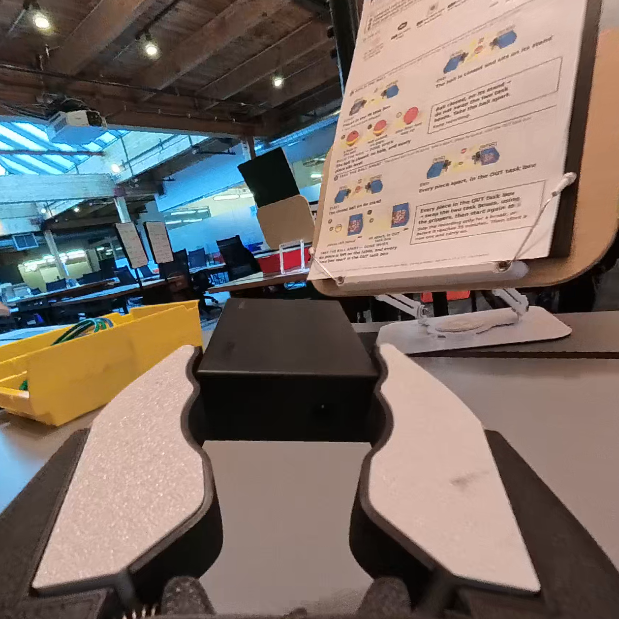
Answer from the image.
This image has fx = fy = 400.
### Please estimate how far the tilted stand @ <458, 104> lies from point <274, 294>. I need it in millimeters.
approx. 2009 mm

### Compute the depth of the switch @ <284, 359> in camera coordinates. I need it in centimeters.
approx. 11.8 cm

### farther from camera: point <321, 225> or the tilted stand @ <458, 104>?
point <321, 225>

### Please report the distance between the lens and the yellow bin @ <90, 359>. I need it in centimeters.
approx. 51.0 cm

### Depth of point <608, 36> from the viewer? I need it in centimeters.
approx. 41.0 cm

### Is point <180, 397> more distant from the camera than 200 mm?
no

